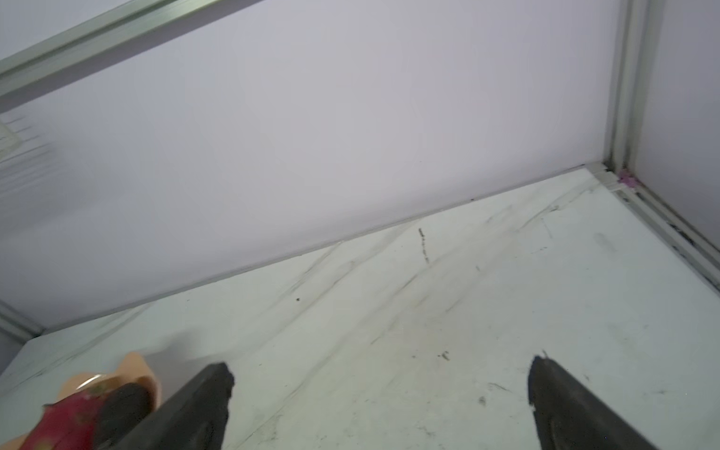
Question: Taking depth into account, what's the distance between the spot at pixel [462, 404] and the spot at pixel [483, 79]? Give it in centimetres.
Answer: ~39.5 centimetres

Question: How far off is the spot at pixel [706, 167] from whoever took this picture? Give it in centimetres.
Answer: Roughly 37.5 centimetres from the viewpoint.

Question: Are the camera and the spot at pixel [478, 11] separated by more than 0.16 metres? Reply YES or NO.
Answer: YES.

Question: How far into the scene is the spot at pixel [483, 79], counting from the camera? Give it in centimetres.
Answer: It's about 44.4 centimetres away.

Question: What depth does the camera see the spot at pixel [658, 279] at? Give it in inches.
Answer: Looks like 13.7 inches.

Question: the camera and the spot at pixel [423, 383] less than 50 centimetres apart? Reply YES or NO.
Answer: YES.

